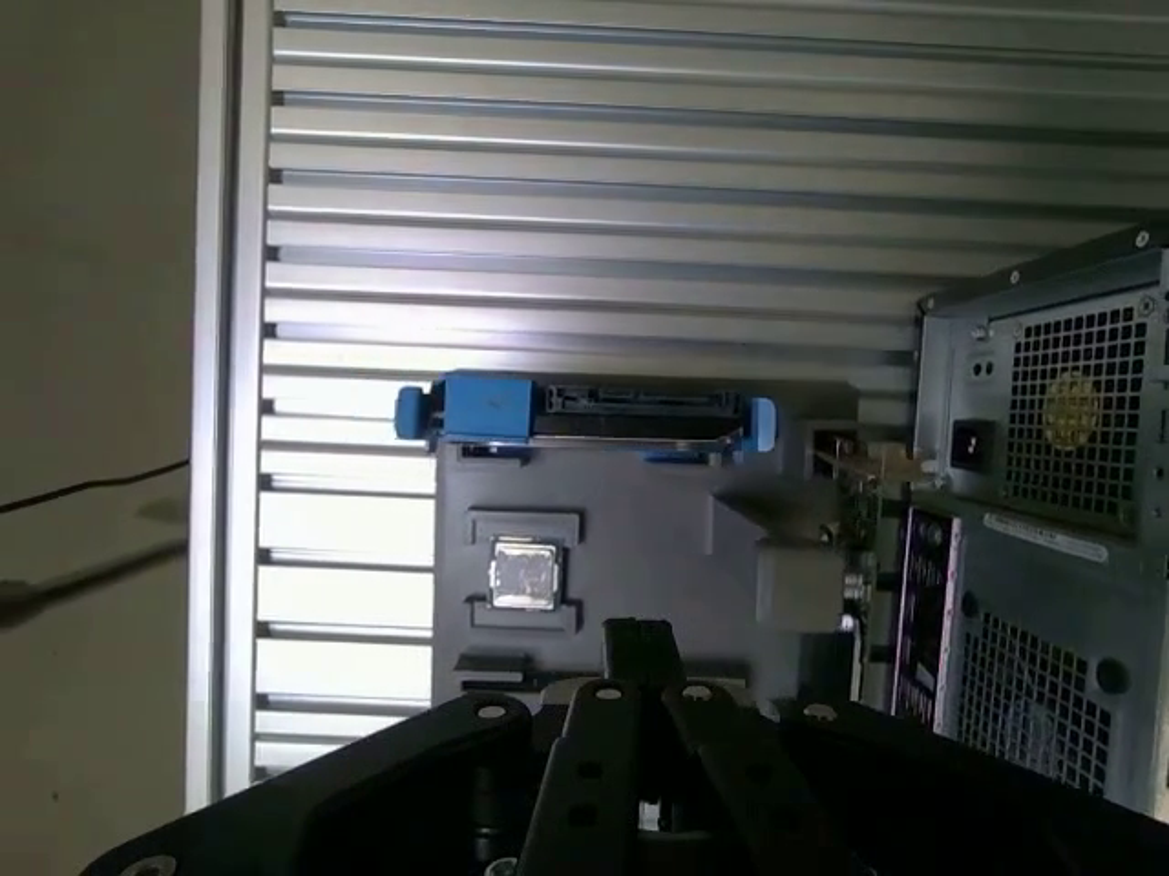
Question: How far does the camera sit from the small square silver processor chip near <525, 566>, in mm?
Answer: 360 mm

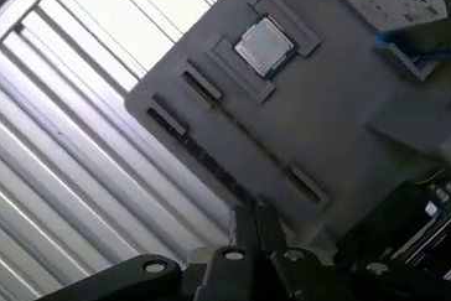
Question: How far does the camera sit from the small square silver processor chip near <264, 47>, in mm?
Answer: 352 mm

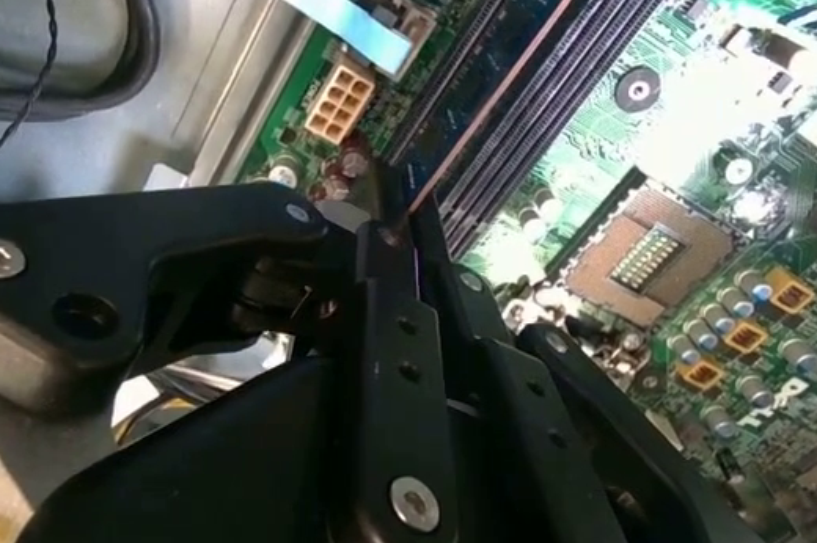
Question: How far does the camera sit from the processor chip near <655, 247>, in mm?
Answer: 185 mm

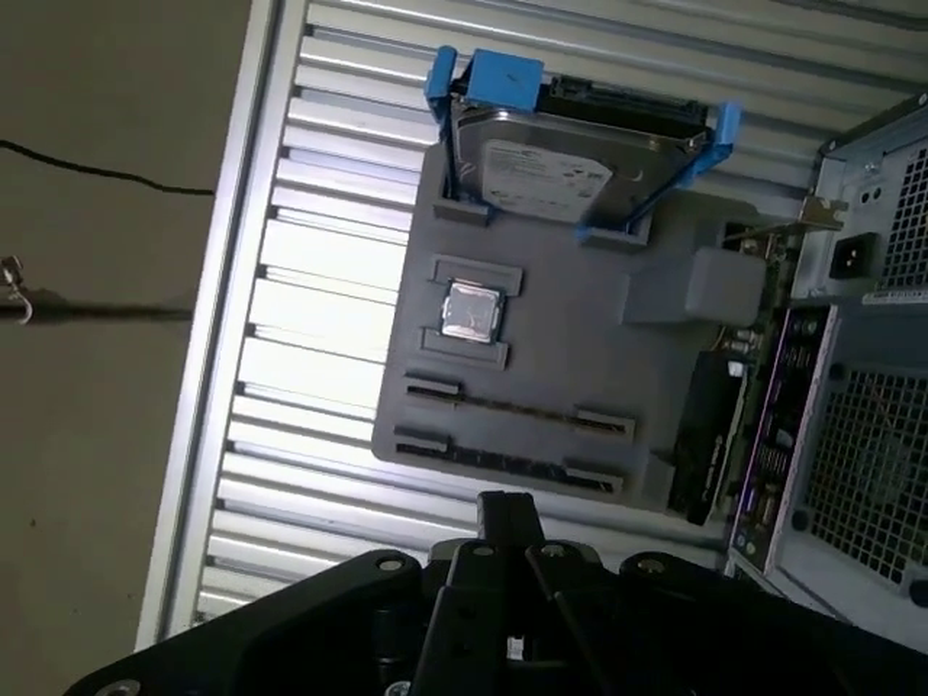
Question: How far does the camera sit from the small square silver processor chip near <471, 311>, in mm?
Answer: 353 mm

